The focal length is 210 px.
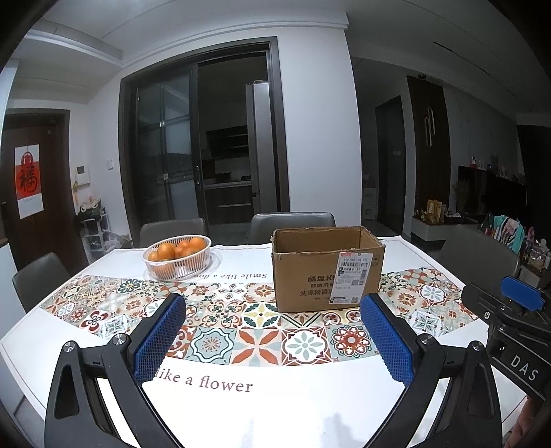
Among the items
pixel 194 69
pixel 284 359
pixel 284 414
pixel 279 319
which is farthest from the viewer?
pixel 194 69

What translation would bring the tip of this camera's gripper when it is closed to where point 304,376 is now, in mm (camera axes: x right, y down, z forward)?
(51, 198, 159)

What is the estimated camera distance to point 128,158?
63.50 inches

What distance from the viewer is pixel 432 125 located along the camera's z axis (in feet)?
6.162

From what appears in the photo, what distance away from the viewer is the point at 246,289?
561mm

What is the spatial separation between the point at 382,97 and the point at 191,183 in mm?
3246

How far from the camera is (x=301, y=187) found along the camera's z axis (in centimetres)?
159.6

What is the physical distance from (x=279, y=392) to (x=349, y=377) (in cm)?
11.5

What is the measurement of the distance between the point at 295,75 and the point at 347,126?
0.573 meters

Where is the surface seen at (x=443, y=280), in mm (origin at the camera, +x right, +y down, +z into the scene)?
(509, 138, 469)

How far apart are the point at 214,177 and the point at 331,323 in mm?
3792

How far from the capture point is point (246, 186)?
347.3 centimetres

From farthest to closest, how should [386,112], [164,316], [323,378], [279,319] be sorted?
[386,112] → [279,319] → [323,378] → [164,316]

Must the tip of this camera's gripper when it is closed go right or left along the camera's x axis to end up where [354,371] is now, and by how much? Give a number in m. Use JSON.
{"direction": "right", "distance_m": 0.136}

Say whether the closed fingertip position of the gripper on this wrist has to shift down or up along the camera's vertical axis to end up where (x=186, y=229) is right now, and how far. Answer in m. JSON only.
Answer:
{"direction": "up", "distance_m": 0.058}

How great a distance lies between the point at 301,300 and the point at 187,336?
0.847ft

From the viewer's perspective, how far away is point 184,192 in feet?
5.803

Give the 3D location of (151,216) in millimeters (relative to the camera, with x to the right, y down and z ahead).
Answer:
(-1214, -177, 1854)

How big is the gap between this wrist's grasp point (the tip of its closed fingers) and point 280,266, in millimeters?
281

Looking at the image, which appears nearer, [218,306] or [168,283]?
[218,306]

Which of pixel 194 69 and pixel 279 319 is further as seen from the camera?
pixel 194 69

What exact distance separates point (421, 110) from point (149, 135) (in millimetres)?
3179

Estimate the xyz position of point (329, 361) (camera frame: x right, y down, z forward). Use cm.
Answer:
(9.8, 22.1, 31.2)

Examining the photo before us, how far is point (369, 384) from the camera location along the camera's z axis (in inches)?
9.76

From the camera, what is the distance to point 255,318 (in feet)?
1.448

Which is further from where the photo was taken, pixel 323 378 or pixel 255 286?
pixel 255 286

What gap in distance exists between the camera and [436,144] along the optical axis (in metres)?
1.992
